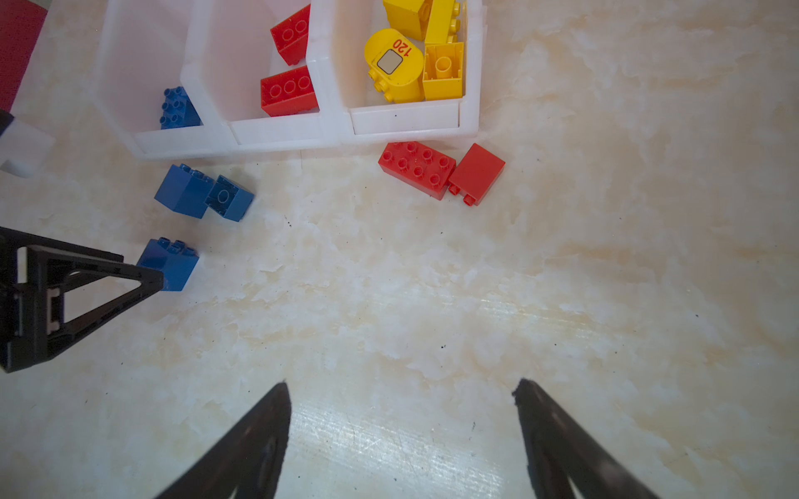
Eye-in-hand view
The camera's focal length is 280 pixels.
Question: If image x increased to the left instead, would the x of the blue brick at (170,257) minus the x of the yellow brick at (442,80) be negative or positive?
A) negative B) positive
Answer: B

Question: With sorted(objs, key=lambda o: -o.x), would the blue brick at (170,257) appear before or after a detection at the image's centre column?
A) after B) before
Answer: A

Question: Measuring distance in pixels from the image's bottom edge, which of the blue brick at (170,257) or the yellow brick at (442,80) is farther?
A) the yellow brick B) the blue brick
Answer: A

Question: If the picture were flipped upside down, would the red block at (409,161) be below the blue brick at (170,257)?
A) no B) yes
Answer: B

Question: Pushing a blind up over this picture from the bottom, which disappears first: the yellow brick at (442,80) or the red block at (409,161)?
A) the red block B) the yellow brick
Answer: A

